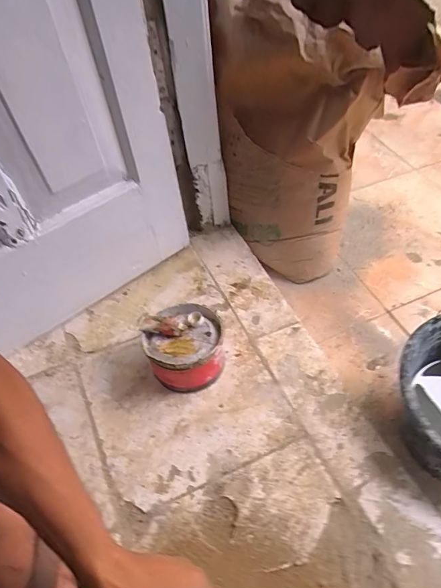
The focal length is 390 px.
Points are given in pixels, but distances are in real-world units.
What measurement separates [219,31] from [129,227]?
35.6cm

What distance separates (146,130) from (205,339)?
0.348 m

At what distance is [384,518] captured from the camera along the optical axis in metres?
0.499

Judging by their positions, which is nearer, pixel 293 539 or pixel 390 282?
pixel 293 539

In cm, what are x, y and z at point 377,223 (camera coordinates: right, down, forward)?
(42.0, -18.2, 105.8)

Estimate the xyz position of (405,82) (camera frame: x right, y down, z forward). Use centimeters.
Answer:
(30.4, -34.0, 67.8)

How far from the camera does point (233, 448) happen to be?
0.582 m

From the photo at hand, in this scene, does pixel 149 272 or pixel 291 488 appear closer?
pixel 291 488

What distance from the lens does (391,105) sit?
125.6cm

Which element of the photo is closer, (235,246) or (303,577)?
(303,577)

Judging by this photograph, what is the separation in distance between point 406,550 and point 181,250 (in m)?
0.672

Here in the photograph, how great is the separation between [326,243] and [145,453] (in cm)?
58.6

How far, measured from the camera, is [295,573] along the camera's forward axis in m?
0.468

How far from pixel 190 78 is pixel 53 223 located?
32.2 centimetres

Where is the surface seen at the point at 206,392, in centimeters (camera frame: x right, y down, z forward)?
(-2.3, 16.9, 64.9)

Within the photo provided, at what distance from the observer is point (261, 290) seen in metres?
0.793

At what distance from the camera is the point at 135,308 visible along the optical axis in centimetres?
77.4

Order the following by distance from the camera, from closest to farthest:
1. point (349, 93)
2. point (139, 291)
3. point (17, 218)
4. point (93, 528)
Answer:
point (93, 528)
point (17, 218)
point (349, 93)
point (139, 291)

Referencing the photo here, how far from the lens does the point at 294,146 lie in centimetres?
75.1

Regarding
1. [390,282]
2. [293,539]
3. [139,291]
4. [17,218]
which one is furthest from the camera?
[390,282]

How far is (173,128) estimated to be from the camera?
74.0 centimetres

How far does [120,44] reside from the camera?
1.937ft

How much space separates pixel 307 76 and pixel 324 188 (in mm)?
198
